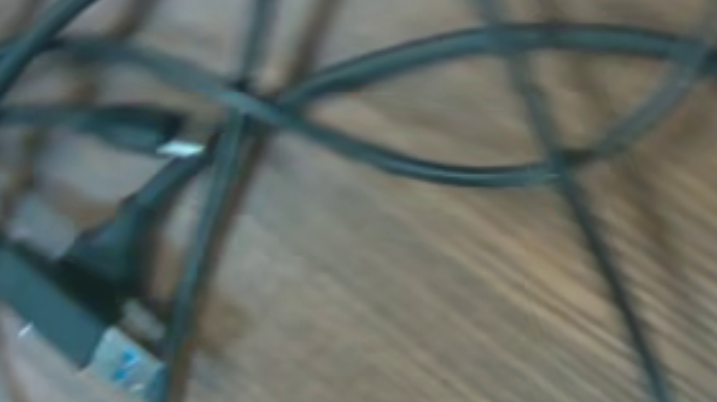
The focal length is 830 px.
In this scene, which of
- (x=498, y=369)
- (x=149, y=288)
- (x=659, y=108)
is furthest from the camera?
(x=149, y=288)

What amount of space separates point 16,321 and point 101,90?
5.9 cm

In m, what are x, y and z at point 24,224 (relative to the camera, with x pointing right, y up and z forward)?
(-0.069, -0.005, 0.193)

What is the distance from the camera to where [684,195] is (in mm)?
138

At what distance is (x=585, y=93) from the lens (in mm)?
141

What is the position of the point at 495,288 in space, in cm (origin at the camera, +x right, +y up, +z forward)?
(2.6, -1.7, 15.6)

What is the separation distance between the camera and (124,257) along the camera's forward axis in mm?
183

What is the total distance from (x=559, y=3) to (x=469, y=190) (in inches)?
1.47

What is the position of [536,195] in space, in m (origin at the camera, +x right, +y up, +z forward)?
(0.033, 0.001, 0.148)

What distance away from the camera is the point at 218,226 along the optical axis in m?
0.17

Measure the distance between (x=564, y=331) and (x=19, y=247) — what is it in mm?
118

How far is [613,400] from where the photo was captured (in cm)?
15.2

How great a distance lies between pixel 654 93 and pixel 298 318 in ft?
0.27

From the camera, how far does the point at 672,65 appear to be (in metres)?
0.13

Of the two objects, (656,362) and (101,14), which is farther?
(101,14)

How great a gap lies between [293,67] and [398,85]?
2.1 cm

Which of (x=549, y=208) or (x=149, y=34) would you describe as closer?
(x=549, y=208)

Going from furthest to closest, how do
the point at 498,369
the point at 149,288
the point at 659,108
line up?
the point at 149,288 > the point at 498,369 > the point at 659,108

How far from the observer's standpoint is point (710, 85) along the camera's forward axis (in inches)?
5.22

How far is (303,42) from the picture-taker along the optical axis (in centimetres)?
15.9

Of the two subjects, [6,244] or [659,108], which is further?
[6,244]

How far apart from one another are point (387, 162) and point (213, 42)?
0.133 feet

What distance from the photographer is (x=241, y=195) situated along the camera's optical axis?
17.1cm
